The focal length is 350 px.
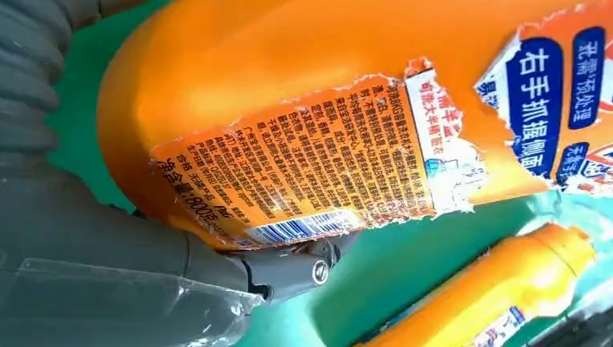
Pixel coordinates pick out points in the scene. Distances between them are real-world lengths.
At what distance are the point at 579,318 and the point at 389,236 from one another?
22.00 inches

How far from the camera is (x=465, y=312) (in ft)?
1.04

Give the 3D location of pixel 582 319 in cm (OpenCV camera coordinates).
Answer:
(47.3, 25.1, 60.8)

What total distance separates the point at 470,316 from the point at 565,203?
0.16 meters

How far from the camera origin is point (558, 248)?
0.31 m

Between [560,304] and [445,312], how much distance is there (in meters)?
0.10

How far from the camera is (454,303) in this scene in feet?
1.06

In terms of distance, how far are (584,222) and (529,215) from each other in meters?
0.12

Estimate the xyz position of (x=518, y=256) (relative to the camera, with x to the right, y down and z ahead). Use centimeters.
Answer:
(19.2, 7.5, 32.0)

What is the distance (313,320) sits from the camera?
31.2 centimetres

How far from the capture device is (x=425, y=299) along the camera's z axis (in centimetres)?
34.6

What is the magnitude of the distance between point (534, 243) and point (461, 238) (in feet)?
0.22

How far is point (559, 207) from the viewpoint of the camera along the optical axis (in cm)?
36.1

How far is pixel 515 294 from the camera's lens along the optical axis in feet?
1.03

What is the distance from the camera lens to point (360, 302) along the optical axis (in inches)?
12.82

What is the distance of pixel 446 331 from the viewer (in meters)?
0.32

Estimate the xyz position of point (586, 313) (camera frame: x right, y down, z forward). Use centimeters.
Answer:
(48.5, 24.4, 61.5)

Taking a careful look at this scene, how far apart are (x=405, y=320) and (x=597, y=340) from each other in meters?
0.45
